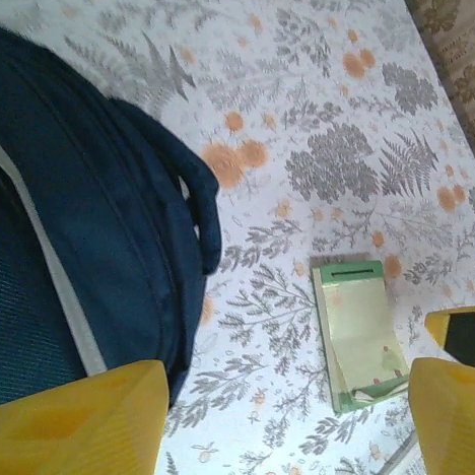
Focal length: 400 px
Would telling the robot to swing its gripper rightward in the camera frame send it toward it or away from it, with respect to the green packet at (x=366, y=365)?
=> Toward it
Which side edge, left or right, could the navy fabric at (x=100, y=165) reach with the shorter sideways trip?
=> Left
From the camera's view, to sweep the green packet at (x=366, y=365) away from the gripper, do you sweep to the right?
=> Yes
